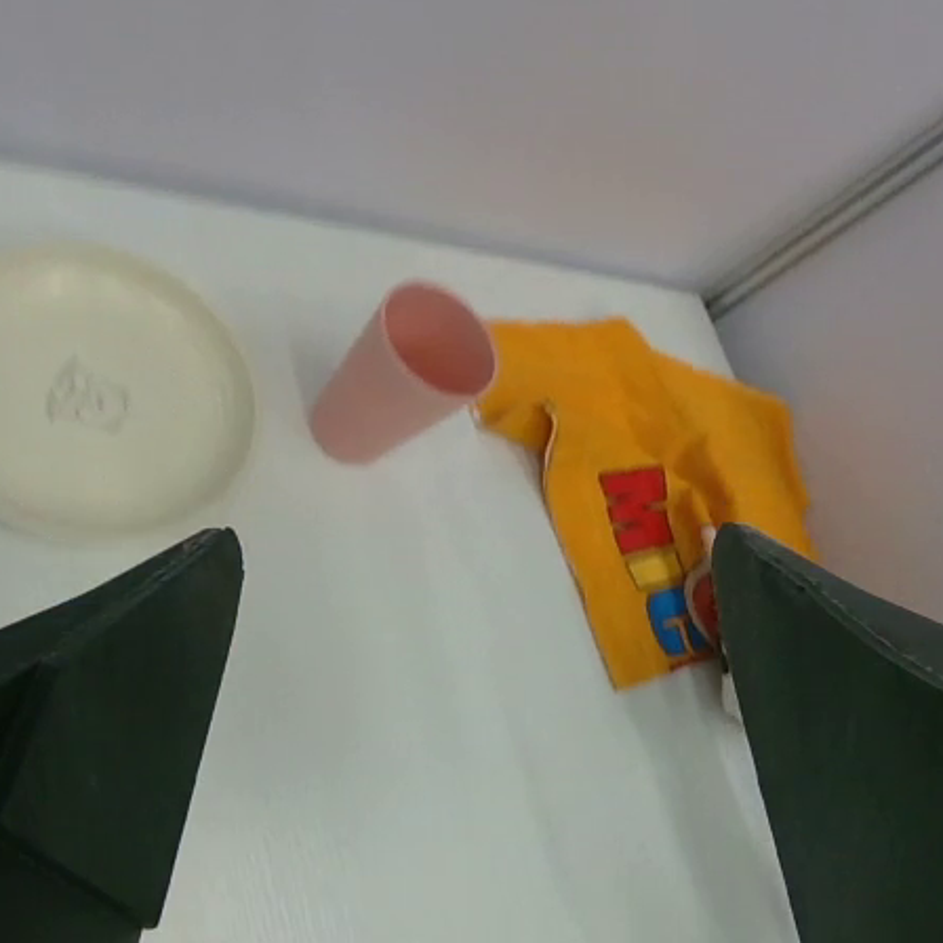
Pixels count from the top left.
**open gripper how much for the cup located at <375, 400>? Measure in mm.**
Approximately 76 mm.

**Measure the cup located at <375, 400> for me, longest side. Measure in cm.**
Approximately 13.5 cm.

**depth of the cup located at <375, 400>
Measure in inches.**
Approximately 20.5 in.

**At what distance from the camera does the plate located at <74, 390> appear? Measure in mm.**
Approximately 496 mm.

